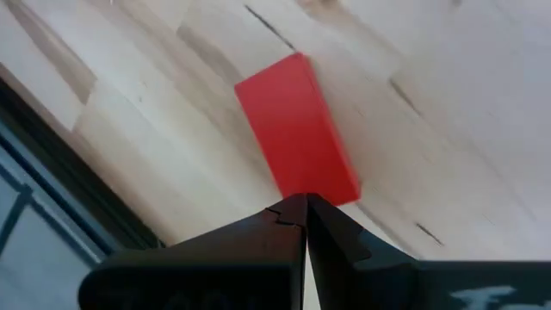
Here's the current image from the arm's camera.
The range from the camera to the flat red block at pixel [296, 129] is 4.3 inches.
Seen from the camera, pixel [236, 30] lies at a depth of 4.8 inches.
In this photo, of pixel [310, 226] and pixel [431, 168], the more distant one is pixel [431, 168].
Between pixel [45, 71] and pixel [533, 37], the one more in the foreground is pixel [533, 37].
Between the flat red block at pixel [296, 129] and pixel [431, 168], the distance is 2.2 inches.
